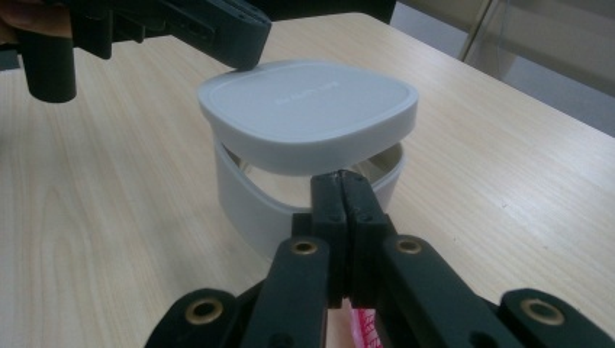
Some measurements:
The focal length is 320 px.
Which of these two is further from the camera: the point at column 347, row 103, the point at column 508, row 36?
A. the point at column 508, row 36 B. the point at column 347, row 103
=> A
Verify: the lid at pixel column 312, row 106 has smaller depth from the camera than the point at column 531, row 155.
A. Yes B. No
=> A
Where along the depth axis is the tub wall at pixel column 248, row 196, counting from the camera?
A. 9 in B. 18 in C. 4 in D. 38 in
=> C
Tell me by how much the point at column 109, row 197 is farther from the camera than the point at column 125, row 305. [inches] A rough figure will do.
=> 2 in
I'd like the distance from the camera to the point at column 450, row 45.
A. 135 in B. 77 in C. 238 in
=> B
